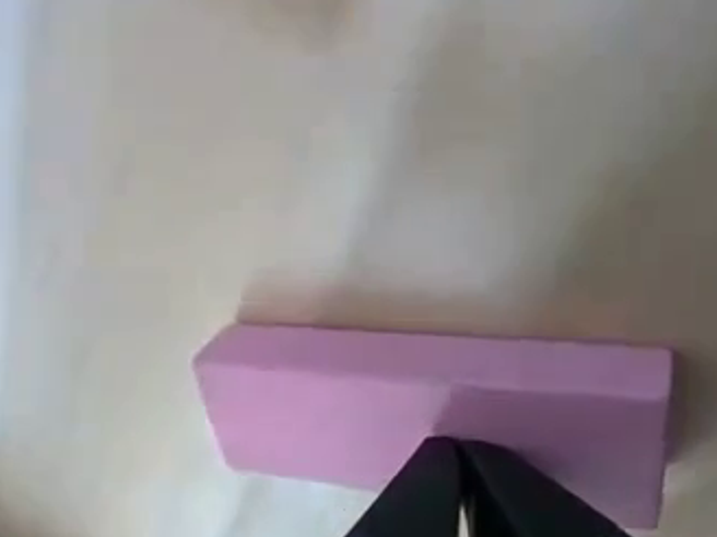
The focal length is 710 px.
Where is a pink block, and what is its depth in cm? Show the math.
Location: (328, 398)
Edge pixels: (201, 388), (666, 440)
Size in pixels = sqrt((666 - 201)**2 + (440 - 388)**2) = 468 px
Actual size ~ 7.4 cm
Depth = focal length * actual size / size in pixels = 710 * 7.4 / 468 = 11.2 cm
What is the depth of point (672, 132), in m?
0.084
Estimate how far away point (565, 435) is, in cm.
10.0
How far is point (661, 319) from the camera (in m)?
0.098
